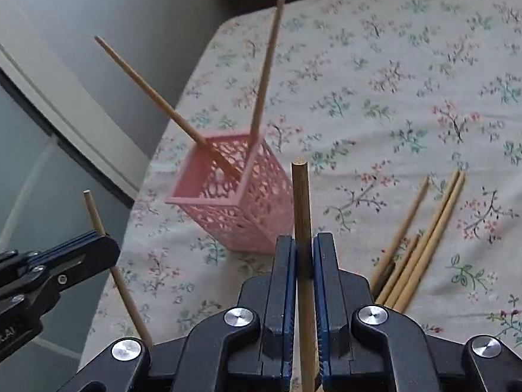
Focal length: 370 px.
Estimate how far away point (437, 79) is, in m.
0.40
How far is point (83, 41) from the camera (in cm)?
56.9
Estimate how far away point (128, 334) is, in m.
0.33
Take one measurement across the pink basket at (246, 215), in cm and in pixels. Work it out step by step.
True size ≈ 9.5 cm
Edges: (208, 233), (271, 150)
Size in pixels = sqrt((271 - 208)^2 + (233 - 150)^2) = 104 px
